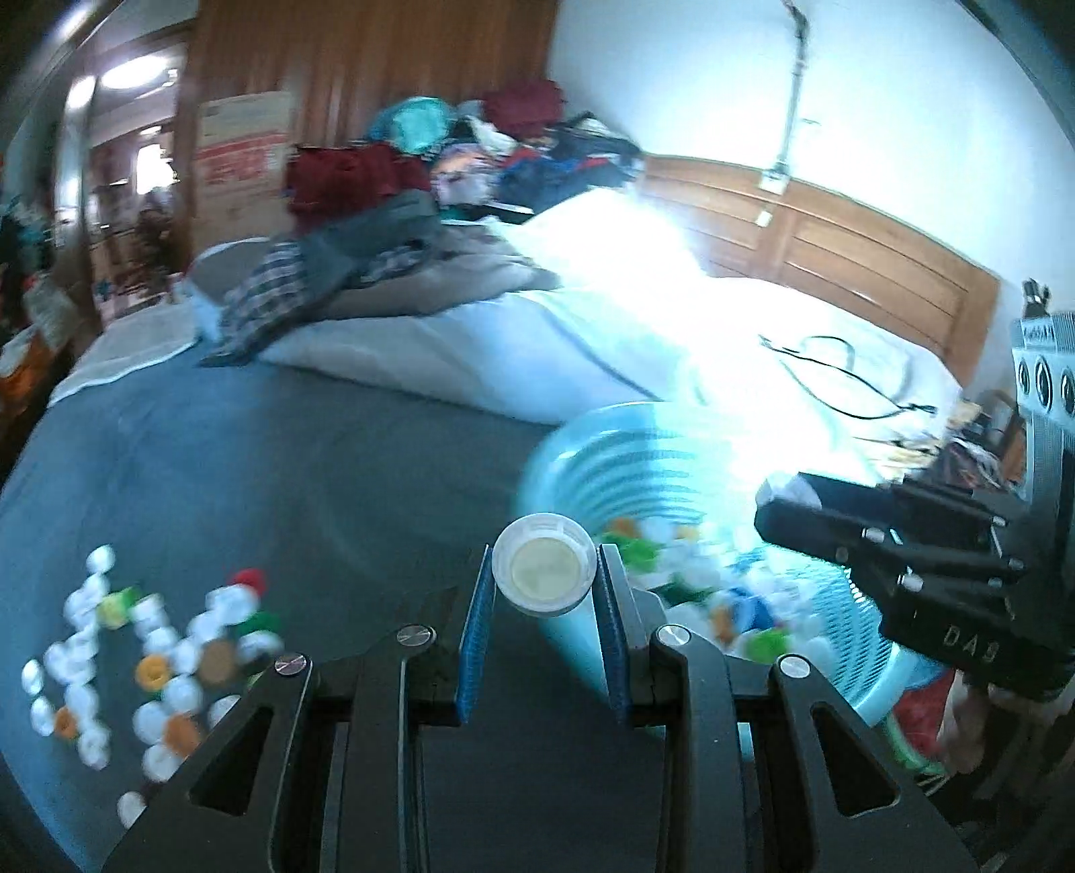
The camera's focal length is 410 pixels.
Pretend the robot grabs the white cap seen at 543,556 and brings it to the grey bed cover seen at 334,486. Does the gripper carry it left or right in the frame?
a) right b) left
b) left

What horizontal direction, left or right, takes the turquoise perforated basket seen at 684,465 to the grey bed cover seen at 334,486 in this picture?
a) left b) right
a) left

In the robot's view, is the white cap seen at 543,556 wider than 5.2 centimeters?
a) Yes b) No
b) No

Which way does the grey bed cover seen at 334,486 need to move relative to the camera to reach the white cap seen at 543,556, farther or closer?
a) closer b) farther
a) closer

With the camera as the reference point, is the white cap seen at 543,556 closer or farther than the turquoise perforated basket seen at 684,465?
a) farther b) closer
b) closer

